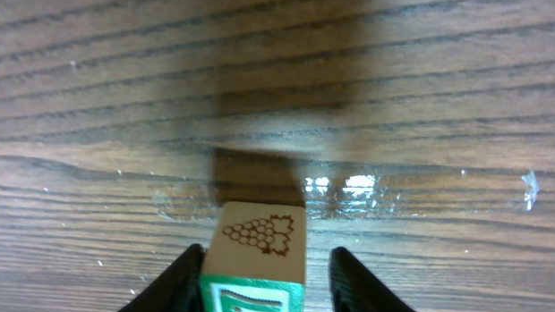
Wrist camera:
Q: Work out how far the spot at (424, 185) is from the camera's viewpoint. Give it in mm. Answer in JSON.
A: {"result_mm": 95}
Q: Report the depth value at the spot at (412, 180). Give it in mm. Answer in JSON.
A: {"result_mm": 94}
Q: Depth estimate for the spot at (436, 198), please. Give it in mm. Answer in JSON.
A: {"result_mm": 97}
